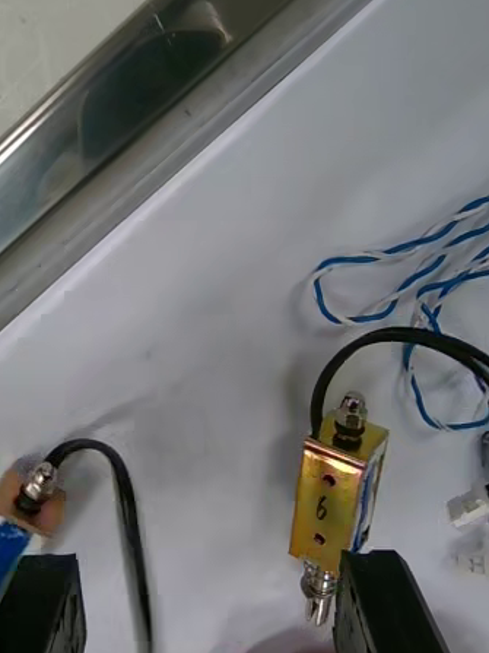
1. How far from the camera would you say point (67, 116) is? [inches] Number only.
3.1
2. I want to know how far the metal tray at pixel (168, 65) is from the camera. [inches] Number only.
3.0
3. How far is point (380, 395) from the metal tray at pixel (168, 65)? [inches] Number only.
3.4
